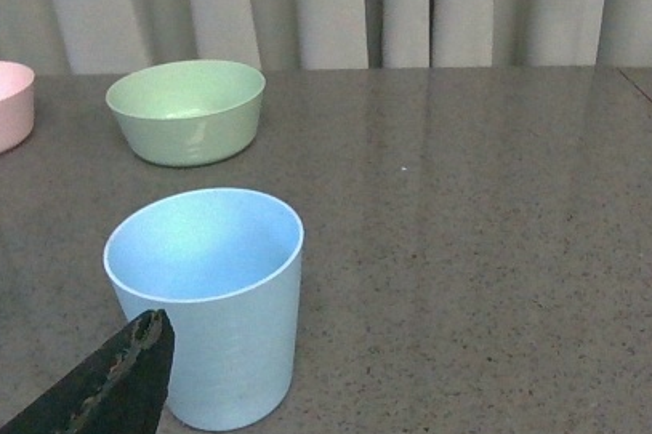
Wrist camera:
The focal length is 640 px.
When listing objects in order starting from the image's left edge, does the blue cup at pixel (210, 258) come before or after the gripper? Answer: before
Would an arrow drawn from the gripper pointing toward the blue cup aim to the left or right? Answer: left
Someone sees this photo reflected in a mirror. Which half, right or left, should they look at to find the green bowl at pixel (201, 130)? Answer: right
